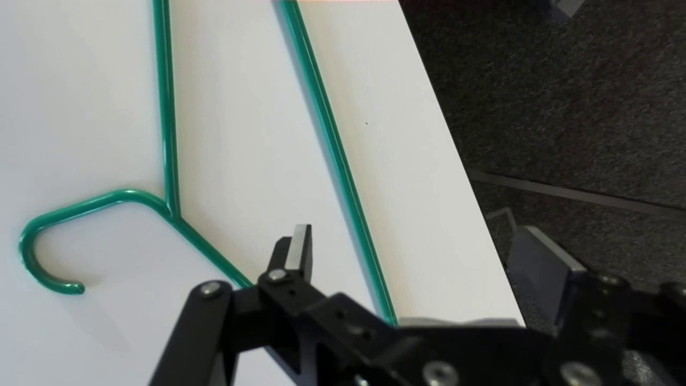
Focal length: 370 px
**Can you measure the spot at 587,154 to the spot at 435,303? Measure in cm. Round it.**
99 centimetres

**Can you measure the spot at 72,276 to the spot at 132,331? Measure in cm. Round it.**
6 centimetres

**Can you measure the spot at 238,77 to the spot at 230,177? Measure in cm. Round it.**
6 centimetres

